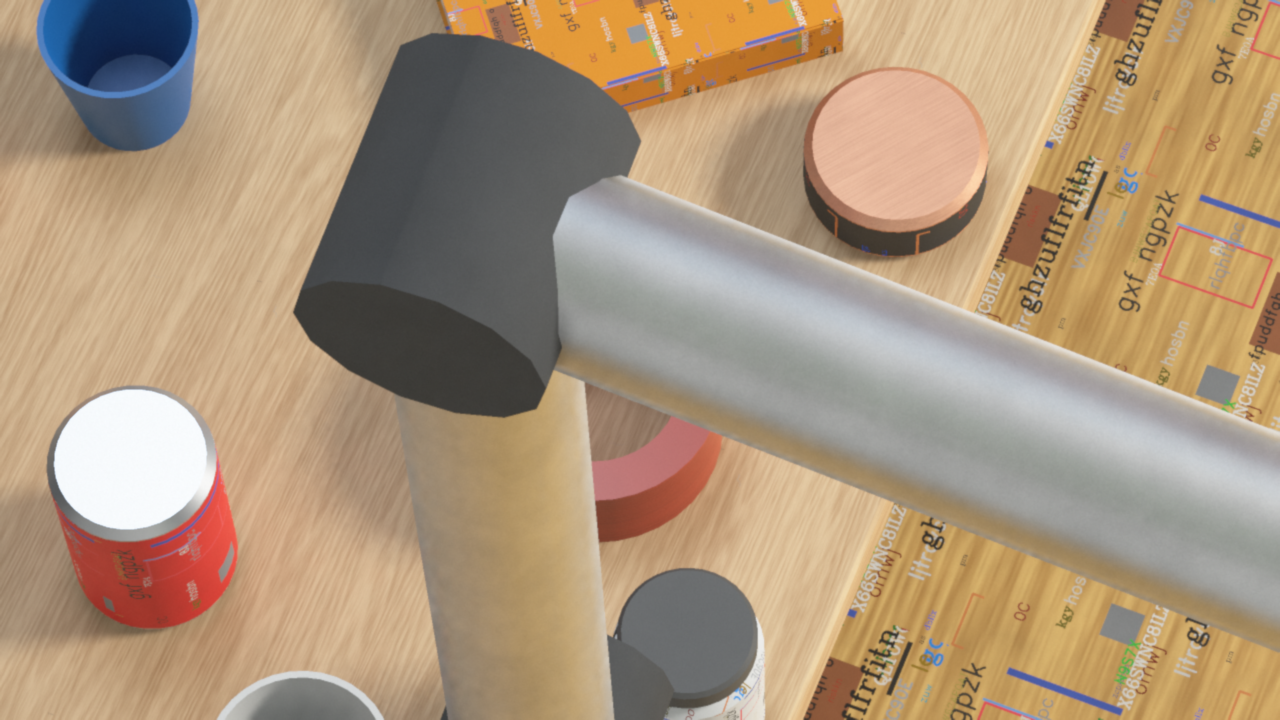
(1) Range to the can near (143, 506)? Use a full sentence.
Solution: The can near (143, 506) has a depth from the camera of 233 centimetres.
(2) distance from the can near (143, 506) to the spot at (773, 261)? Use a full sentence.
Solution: In the real scene, the can near (143, 506) and the spot at (773, 261) are separated by 65 centimetres, point to point.
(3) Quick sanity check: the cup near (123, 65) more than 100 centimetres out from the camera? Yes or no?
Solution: Yes
